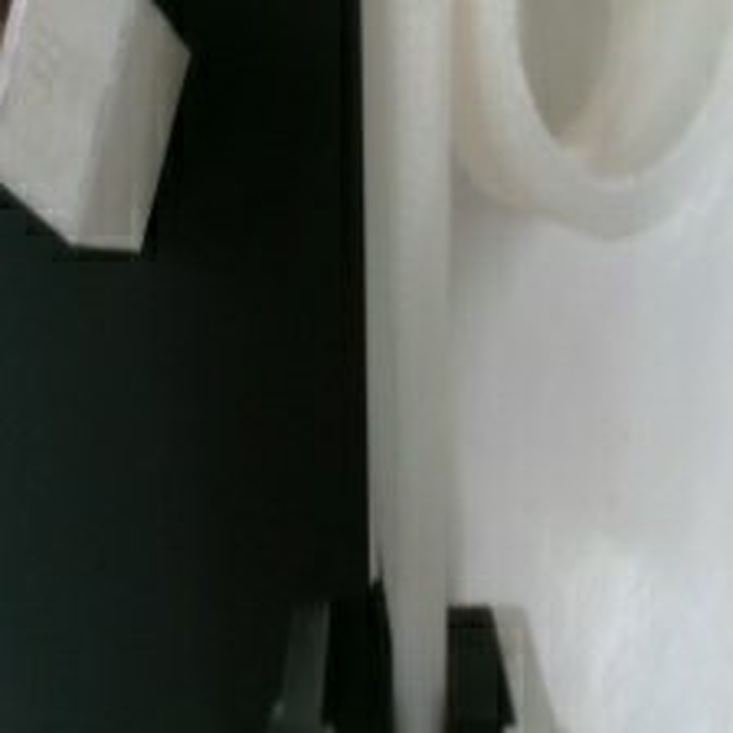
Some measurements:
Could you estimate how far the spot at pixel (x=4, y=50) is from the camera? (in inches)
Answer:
3.7in
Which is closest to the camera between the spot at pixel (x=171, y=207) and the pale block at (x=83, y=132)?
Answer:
the pale block at (x=83, y=132)
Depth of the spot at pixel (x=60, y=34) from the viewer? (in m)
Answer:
0.094m
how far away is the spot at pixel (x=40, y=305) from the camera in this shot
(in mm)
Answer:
129mm
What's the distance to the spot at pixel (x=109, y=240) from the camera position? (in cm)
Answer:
10.8cm
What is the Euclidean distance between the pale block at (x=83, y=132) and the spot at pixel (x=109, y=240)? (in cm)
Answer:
1.6cm
